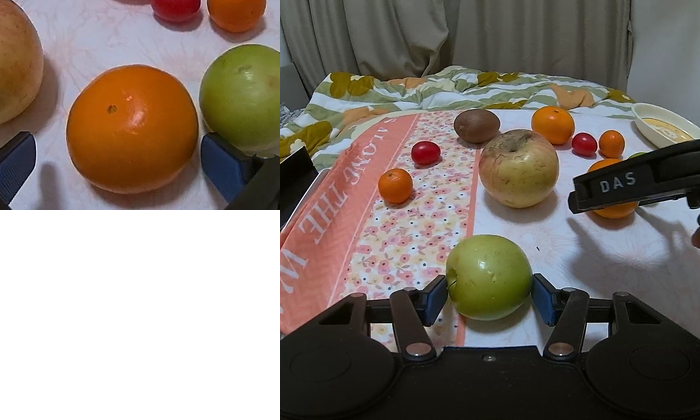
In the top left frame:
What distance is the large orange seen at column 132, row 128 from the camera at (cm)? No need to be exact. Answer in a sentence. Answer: Looking through the camera, the large orange seen at column 132, row 128 is about 13 cm away.
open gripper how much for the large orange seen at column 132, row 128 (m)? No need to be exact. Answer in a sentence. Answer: For the large orange seen at column 132, row 128, the width is 0.06 m.
